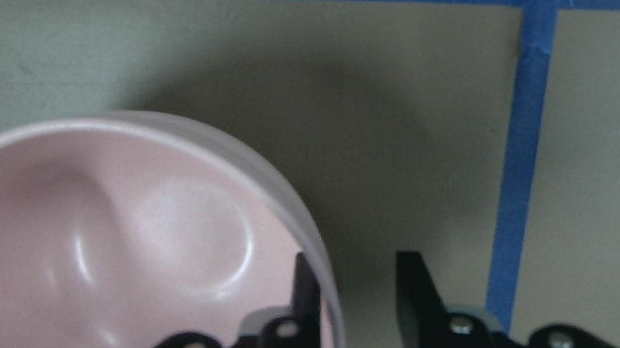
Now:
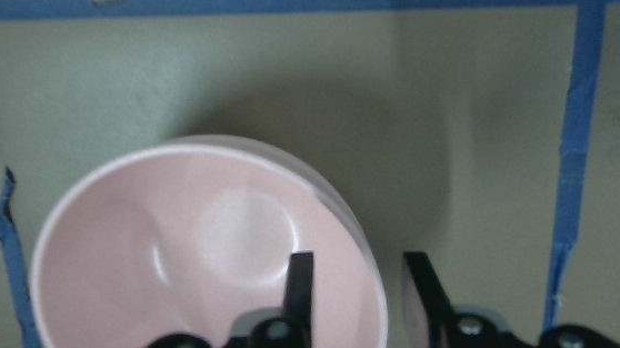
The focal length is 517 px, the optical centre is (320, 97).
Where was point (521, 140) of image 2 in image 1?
out of view
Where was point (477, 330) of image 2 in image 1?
on the gripper
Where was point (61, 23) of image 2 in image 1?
out of view
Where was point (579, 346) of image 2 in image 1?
on the gripper
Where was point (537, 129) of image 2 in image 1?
out of view
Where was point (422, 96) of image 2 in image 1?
out of view
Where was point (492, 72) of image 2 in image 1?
out of view
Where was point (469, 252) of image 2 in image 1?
out of view
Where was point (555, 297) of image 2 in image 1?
out of view
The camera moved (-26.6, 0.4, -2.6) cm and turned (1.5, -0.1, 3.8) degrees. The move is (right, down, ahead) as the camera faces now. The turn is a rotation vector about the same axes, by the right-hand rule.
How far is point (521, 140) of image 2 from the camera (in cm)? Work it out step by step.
Same point in image 1: out of view, so can't triangulate
Depth by eye ≈ 21.7 cm
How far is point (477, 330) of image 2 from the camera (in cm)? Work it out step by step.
Same point in image 1: it moves with the camera, so can't triangulate
Depth by eye ≈ 11.1 cm
